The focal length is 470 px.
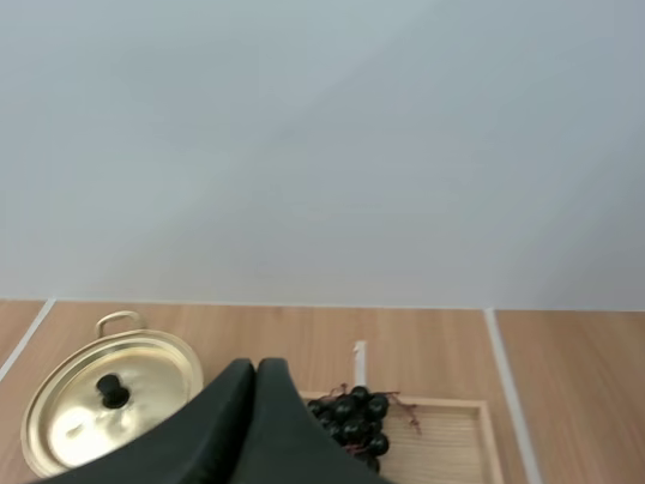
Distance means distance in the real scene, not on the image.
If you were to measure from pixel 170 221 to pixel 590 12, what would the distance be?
0.462m

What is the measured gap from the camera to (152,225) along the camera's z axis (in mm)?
560

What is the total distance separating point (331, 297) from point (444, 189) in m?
0.212

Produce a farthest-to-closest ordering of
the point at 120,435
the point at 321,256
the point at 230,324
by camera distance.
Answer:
the point at 230,324 > the point at 321,256 > the point at 120,435

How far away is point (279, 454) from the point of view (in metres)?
0.067

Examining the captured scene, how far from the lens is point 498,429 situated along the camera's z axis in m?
0.474

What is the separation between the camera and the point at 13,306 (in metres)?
0.663

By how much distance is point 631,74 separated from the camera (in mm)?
405

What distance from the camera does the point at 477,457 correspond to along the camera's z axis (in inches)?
17.50

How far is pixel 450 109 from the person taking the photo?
439mm

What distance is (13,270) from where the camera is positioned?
63.4 cm

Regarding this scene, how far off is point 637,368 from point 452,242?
0.248 metres

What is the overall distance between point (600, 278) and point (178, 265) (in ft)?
1.714

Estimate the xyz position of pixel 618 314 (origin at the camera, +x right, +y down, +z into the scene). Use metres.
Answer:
(0.371, 0.091, 0.584)

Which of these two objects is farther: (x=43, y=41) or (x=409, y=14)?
(x=43, y=41)

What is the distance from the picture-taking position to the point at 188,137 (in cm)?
47.9

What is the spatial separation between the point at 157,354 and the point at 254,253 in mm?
165

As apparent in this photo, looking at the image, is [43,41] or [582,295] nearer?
[43,41]

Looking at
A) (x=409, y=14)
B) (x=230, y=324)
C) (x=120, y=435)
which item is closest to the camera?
(x=409, y=14)

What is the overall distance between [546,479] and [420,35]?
42.0cm

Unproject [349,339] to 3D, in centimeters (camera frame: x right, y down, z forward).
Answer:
(3.3, 12.2, 57.9)

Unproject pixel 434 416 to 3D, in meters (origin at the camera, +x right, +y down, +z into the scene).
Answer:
(0.117, 0.182, 0.481)

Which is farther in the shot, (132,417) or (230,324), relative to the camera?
(230,324)
